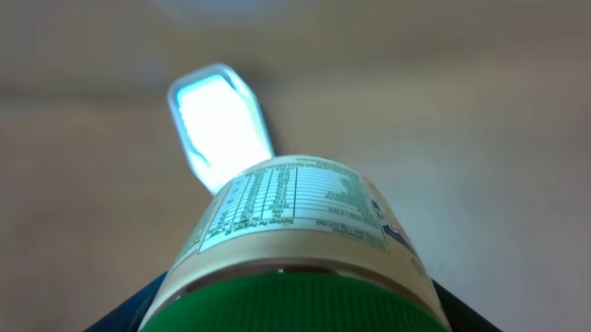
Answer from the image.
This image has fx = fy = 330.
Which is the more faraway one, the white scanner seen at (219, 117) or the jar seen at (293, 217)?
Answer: I'd go with the white scanner.
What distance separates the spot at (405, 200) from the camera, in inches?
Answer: The spot at (405, 200) sits about 14.7 inches away.
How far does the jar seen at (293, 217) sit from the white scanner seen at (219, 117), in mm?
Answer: Best guess: 326 millimeters.
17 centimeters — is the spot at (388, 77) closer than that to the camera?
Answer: No
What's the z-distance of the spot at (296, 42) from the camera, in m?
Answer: Roughly 0.406 meters.
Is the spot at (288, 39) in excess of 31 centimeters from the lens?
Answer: Yes
